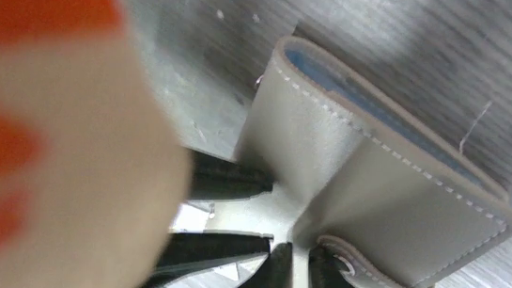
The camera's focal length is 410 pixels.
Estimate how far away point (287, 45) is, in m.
0.103
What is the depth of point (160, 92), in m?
0.149
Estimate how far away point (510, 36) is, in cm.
8.7
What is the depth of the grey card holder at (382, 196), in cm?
12.3
